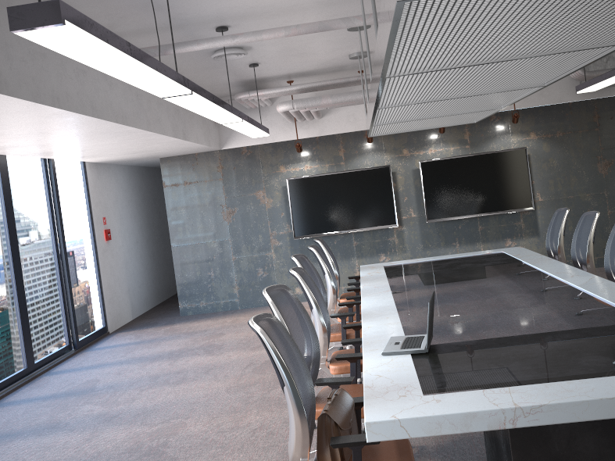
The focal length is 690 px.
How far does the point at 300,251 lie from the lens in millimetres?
10878

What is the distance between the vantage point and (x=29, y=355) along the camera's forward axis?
8029 mm

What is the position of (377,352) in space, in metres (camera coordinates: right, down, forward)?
(0.40, 0.70, 4.01)

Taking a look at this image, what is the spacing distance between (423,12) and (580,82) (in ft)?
28.9

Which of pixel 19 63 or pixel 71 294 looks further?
pixel 71 294

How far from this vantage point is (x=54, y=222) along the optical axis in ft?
29.7

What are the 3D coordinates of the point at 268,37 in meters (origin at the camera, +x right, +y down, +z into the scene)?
(-0.35, -1.73, 6.12)

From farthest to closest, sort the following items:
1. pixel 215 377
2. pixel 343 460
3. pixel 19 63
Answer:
1. pixel 215 377
2. pixel 19 63
3. pixel 343 460

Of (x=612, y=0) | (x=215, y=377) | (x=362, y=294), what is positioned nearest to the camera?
(x=612, y=0)

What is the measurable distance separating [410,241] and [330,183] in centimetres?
154

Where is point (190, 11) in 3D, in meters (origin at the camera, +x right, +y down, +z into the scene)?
(-0.99, -1.85, 5.77)

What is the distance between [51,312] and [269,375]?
3.50 metres

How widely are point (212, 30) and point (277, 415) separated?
11.7 feet

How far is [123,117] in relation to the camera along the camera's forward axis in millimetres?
6355

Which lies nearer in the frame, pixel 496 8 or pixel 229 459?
pixel 496 8

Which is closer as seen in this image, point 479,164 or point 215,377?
point 215,377

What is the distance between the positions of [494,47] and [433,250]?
745cm

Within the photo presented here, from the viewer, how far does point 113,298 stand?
10639 mm

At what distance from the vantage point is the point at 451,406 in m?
2.93

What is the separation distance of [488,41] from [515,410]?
167 cm

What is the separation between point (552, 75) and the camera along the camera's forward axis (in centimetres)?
492

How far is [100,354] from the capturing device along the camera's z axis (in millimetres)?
8851

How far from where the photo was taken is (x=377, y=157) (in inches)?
421
